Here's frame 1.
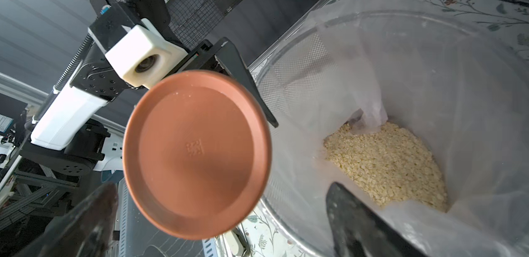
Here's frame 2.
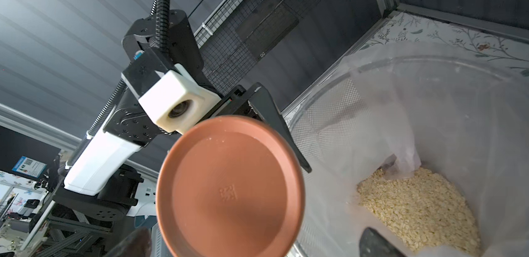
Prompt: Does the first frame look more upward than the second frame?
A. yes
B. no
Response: B.

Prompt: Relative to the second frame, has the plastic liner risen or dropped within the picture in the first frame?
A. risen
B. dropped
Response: A.

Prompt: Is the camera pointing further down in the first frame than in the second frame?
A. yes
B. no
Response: A.

